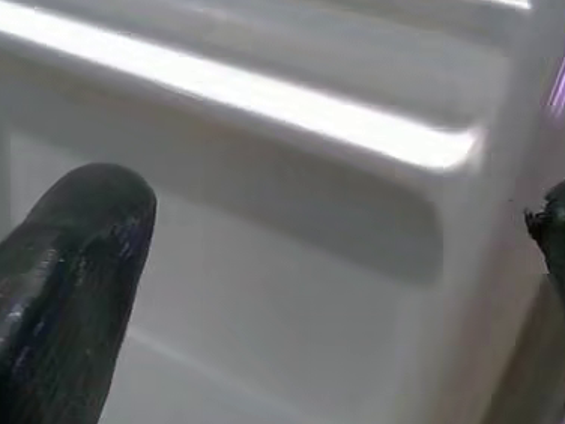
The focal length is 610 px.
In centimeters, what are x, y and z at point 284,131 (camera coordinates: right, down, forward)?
(0.1, -2.4, 18.0)

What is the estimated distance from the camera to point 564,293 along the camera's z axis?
0.306 ft

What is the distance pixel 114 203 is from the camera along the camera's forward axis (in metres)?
0.087

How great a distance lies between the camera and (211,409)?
32.9cm

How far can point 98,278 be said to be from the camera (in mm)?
76

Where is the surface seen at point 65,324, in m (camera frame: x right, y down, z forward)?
(-0.024, 0.012, 0.067)

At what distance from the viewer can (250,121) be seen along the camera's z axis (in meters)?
0.184

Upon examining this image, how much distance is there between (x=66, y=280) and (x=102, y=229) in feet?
0.041

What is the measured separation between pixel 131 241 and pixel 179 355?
26.7cm

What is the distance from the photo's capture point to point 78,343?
7.1 centimetres

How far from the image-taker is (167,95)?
197mm

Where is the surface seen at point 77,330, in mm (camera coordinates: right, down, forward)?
(-23, 13, 70)

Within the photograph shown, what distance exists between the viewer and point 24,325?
0.062 meters

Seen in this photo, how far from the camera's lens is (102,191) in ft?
0.287
